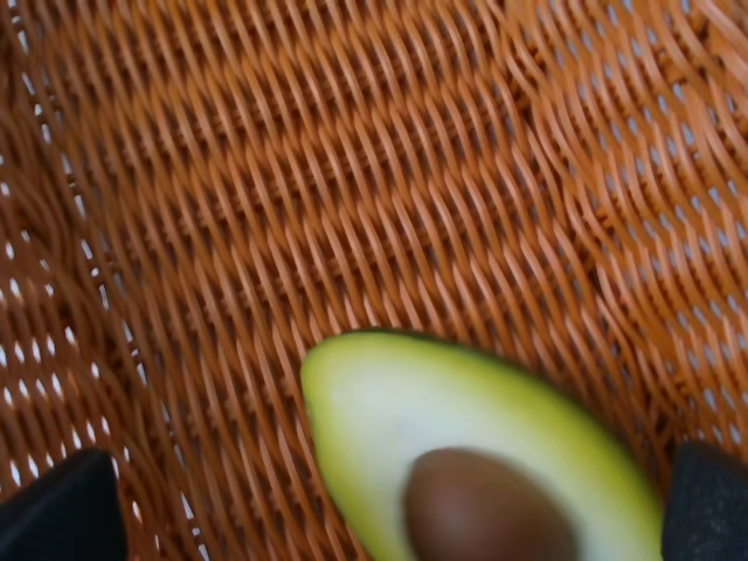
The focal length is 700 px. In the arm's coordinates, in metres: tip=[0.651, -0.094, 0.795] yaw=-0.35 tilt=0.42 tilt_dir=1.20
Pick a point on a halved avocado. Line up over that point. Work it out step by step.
Halved avocado: at (393, 396)
Going straight down, the gripper lands at: (393, 437)
Error right in the picture ≈ 0.000 m
Error up in the picture ≈ 0.008 m
Picture right, in the arm's axes = (cos(yaw), sin(yaw)) = (cos(-0.35), sin(-0.35)) = (0.939, -0.343)
Picture up, in the arm's axes = (-sin(yaw), cos(yaw)) = (0.343, 0.939)
Move = error right × picture right + error up × picture up = 0.000 × (0.939, -0.343) + 0.008 × (0.343, 0.939) = (0.003, 0.008) m
Target = tip + move = (0.651, -0.094) + (0.003, 0.008) = (0.654, -0.086) m
Distance to move = √(0.003² + 0.008²) = 0.009 m
Lined up before the move (within 0.02 m)? 0.009 < 0.02, so yes
